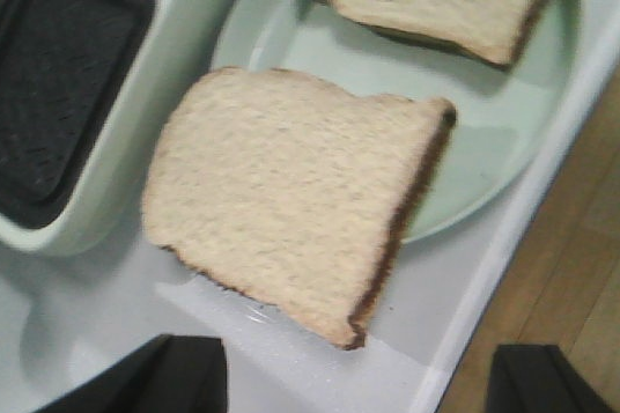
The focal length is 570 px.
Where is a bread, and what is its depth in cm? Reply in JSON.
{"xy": [286, 182], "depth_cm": 25.2}
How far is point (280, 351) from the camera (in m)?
0.282
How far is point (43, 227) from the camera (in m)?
0.283
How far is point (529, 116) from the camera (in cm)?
24.3
